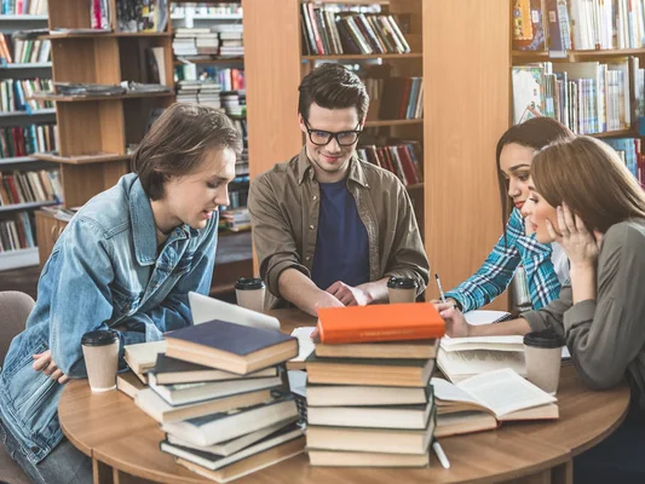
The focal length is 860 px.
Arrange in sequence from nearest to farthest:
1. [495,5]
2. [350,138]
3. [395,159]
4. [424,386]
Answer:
[424,386], [350,138], [495,5], [395,159]

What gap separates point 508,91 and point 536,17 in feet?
1.02

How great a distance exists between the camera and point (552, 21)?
3.58 meters

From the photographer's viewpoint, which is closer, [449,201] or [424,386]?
[424,386]

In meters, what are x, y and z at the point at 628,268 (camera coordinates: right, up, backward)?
(0.59, -0.05, -1.66)

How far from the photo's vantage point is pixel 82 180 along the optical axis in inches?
219

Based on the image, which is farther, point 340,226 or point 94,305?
point 340,226

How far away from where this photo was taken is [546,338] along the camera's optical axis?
1.65 meters

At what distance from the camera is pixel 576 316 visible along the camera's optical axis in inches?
68.8

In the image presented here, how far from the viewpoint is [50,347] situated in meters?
1.83

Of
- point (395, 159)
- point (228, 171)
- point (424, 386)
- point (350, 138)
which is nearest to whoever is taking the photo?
point (424, 386)

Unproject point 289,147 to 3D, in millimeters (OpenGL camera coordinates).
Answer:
(-160, 465, -4223)

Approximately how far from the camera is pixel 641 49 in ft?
13.7

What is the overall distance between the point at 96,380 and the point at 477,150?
2327 millimetres

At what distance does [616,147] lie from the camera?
4.05 m

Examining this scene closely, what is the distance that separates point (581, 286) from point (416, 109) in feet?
10.2

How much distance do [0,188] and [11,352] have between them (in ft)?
16.6

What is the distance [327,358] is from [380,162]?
11.0 feet

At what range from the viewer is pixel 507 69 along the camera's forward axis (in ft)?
11.3

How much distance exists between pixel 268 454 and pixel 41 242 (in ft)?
15.4

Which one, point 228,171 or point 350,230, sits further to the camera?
point 350,230

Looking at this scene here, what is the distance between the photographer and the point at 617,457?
1.71m

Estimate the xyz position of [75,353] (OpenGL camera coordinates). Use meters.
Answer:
(-0.51, -0.23, -1.77)
